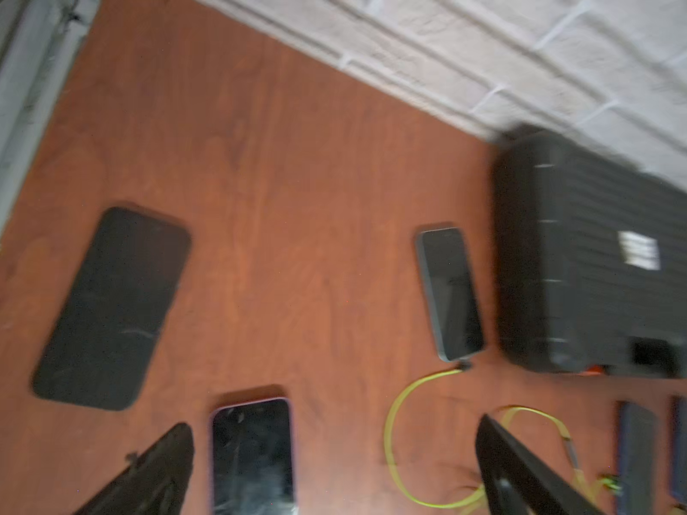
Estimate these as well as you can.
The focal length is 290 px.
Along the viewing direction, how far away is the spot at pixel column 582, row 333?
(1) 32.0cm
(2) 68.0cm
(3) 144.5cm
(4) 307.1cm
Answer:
1
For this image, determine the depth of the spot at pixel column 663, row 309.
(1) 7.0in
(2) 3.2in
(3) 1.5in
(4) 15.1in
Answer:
4
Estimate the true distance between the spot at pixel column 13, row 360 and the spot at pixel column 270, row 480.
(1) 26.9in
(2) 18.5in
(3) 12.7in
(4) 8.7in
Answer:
4
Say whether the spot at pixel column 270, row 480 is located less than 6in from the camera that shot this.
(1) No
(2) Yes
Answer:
1
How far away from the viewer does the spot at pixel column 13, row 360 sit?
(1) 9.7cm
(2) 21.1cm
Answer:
2
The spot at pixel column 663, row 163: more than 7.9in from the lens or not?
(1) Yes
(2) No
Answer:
1
